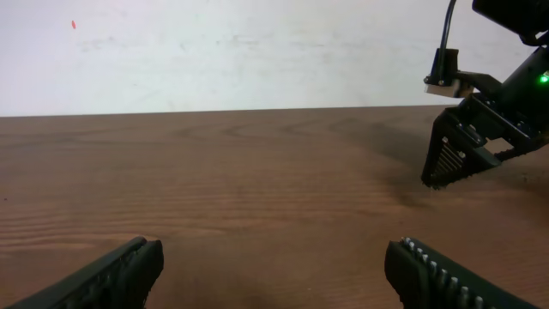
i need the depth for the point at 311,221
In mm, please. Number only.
340
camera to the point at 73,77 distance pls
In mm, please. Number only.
518
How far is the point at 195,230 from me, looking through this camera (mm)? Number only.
318
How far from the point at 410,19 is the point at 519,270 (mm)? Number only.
499
